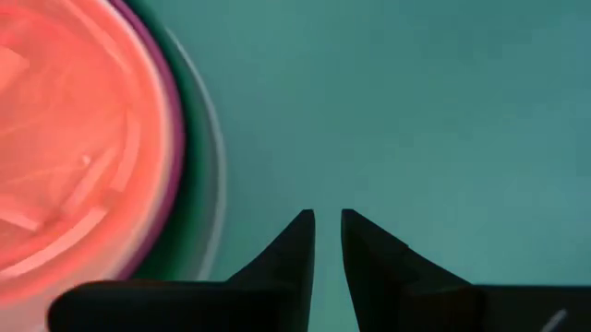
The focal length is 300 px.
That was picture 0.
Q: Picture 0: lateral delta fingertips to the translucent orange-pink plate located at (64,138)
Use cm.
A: 13.0 centimeters to the left
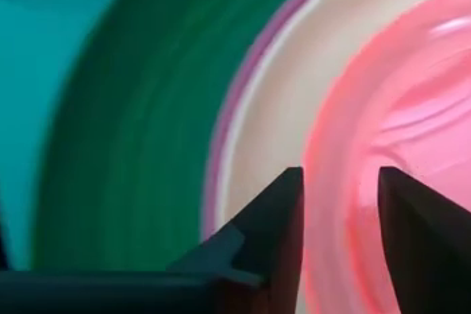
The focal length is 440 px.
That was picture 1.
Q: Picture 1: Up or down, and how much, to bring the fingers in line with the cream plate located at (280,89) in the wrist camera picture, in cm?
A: 1.2 centimeters up
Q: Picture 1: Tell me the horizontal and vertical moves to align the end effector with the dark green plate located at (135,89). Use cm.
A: 6.8 centimeters to the left and 0.9 centimeters up
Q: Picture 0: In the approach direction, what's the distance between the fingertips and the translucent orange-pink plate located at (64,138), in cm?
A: 5.1 centimeters
